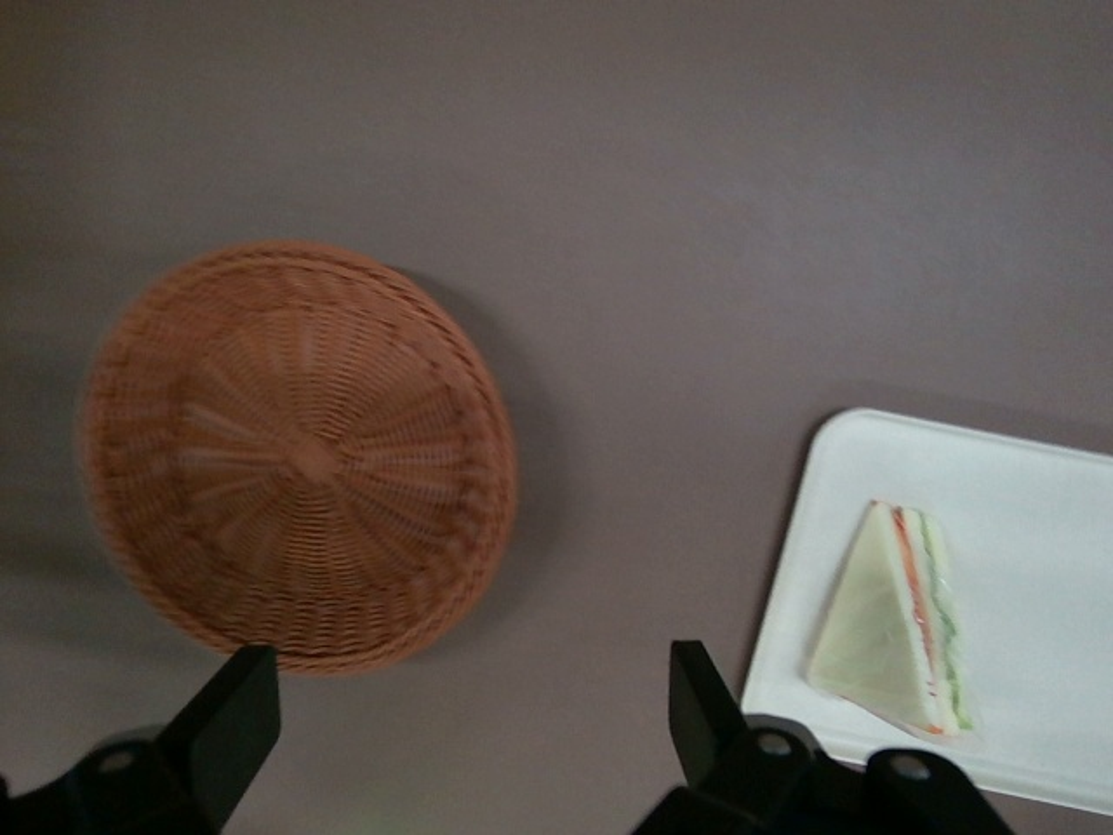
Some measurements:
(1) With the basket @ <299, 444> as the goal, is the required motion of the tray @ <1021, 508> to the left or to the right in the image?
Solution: left
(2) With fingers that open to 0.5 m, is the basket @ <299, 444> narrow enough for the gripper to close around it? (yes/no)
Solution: yes
